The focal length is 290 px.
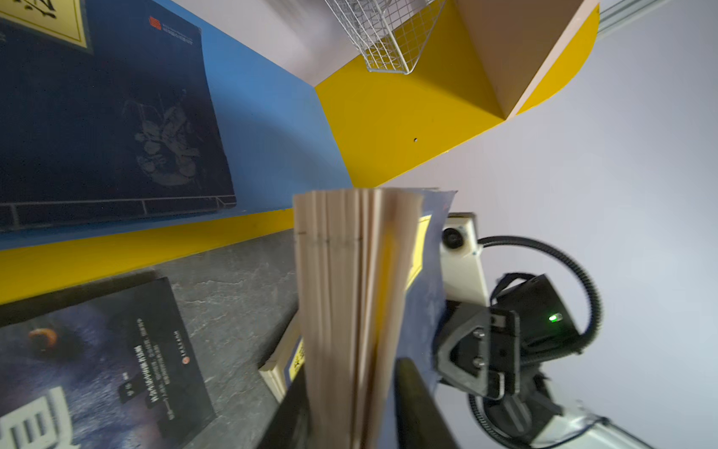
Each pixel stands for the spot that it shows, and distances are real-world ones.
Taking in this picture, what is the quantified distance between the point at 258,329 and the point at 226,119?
10.40 inches

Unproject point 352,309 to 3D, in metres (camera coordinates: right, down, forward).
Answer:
(-0.002, 0.018, 0.066)

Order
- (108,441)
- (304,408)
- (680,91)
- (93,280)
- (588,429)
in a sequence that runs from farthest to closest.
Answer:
(680,91) → (588,429) → (93,280) → (108,441) → (304,408)

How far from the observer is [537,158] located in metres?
0.712

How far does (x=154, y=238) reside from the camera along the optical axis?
29.9 centimetres

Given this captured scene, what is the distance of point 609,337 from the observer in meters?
0.661

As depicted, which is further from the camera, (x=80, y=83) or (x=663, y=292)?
(x=663, y=292)

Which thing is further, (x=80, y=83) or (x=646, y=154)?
(x=646, y=154)

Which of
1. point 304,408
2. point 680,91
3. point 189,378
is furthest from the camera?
point 680,91

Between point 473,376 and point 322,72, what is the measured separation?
1.797 feet

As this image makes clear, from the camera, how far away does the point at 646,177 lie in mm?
635

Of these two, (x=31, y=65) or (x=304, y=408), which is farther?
(x=31, y=65)

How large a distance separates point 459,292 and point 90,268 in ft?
1.092

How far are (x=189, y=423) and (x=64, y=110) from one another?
0.267 meters

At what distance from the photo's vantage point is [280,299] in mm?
453

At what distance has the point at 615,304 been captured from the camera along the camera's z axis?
65.6cm

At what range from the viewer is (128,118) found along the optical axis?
0.152 metres

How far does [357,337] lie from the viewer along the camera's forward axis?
68mm

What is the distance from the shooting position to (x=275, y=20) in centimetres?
44.4

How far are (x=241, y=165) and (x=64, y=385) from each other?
0.201m

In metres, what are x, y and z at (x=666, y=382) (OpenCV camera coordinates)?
(0.640, 0.308, 0.626)

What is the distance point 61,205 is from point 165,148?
0.202 feet

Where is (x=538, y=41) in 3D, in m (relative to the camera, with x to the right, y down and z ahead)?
(0.128, -0.123, 0.205)
